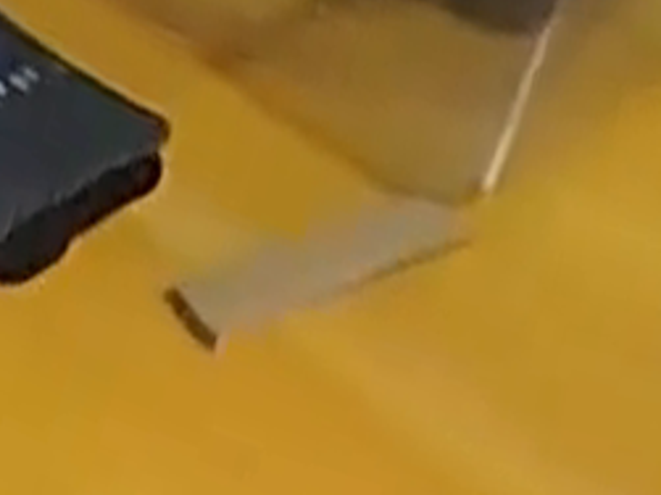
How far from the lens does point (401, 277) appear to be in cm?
55.1

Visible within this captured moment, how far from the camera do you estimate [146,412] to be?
0.49 m

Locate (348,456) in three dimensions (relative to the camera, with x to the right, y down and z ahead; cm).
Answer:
(0.4, 4.8, 49.0)

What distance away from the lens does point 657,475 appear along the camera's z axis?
514mm

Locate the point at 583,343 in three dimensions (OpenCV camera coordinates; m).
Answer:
(0.064, 0.024, 0.549)

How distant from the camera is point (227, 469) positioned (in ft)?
1.57

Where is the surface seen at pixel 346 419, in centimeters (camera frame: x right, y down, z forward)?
(0.4, 4.1, 50.1)

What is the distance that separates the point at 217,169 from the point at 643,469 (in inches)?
5.54

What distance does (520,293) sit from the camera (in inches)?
22.05

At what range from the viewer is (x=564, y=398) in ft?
1.73

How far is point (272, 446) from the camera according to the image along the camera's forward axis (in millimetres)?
487

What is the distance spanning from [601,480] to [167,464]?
4.11 inches

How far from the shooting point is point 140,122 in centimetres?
54.7

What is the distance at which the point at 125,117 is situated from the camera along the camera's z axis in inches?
21.47

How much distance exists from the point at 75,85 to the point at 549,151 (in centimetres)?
14.5
